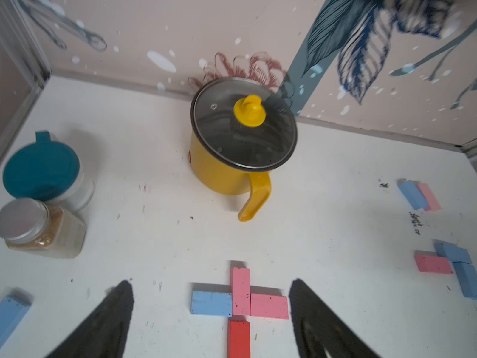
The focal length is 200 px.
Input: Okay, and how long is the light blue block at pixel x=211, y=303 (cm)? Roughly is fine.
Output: Approx. 6 centimetres
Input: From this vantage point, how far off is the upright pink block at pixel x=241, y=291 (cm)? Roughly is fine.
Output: Approx. 31 centimetres
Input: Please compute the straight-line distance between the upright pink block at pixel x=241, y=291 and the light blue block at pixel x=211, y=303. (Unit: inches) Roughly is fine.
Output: Approx. 2 inches
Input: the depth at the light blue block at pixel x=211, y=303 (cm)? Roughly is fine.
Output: Approx. 29 centimetres
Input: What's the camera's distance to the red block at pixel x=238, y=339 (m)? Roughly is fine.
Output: Approx. 0.28 metres
